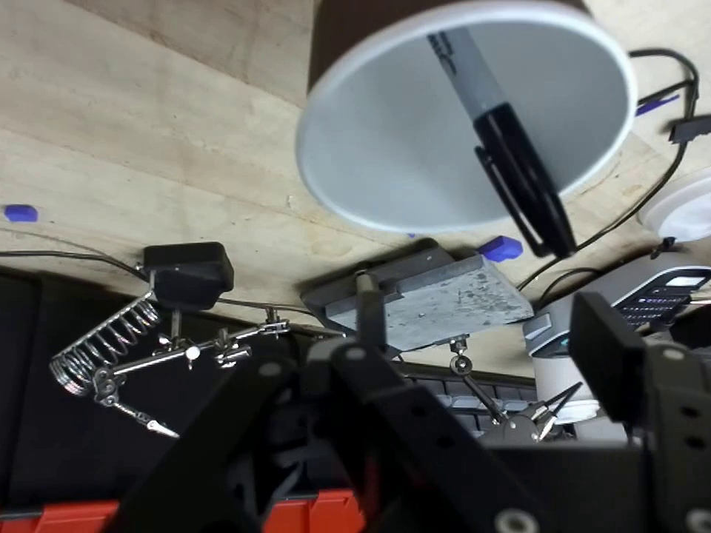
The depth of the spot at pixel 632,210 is 42.5 cm.
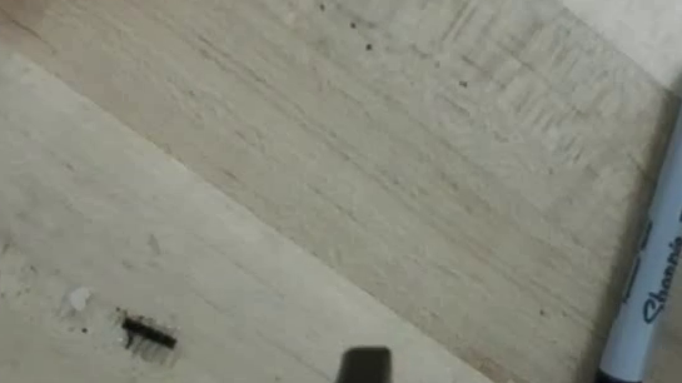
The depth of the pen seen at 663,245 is 23.2 cm.
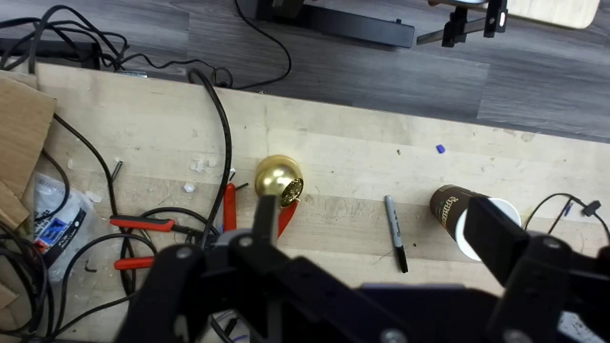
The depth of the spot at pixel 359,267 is 57.0 cm.
